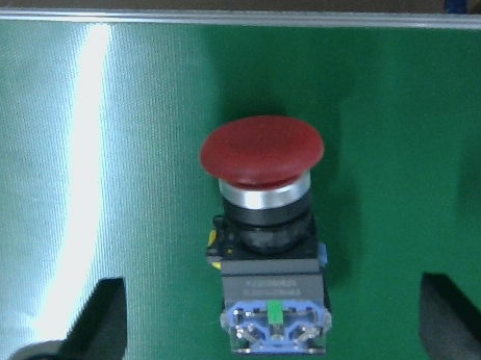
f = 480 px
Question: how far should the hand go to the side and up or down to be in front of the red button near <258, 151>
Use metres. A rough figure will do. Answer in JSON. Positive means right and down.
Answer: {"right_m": 0.00, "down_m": -0.05}

